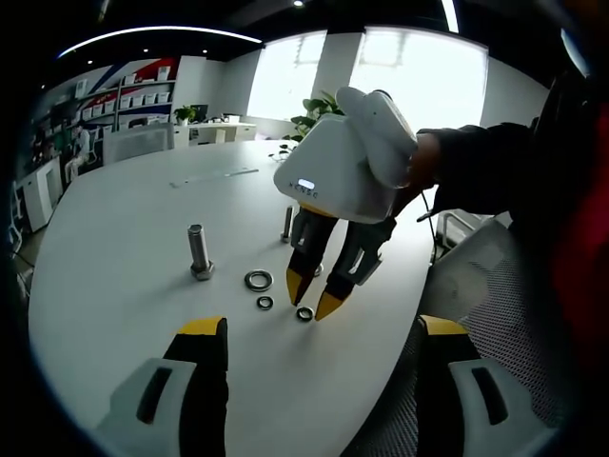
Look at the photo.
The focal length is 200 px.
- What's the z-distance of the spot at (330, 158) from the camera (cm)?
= 9.5
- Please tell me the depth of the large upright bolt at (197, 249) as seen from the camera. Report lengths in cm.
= 20.1
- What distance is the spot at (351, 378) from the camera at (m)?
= 0.155
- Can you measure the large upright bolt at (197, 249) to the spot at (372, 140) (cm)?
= 20.9
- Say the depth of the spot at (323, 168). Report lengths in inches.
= 3.8
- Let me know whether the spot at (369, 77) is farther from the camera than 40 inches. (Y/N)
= Y
